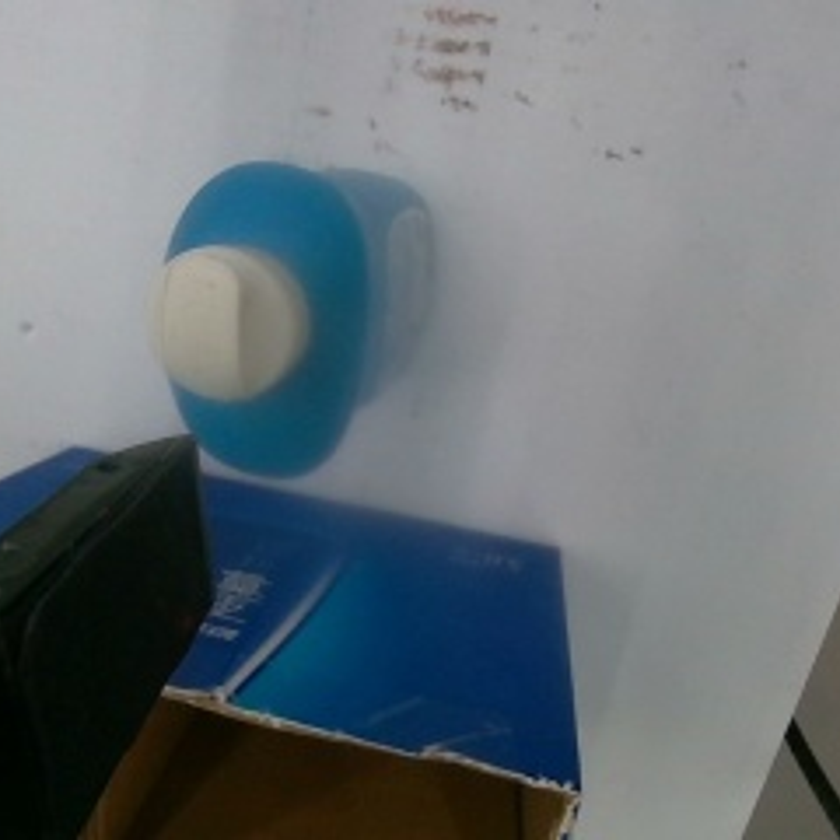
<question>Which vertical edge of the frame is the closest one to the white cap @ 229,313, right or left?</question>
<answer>Left</answer>
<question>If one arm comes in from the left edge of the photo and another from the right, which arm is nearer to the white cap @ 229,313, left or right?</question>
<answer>Left</answer>
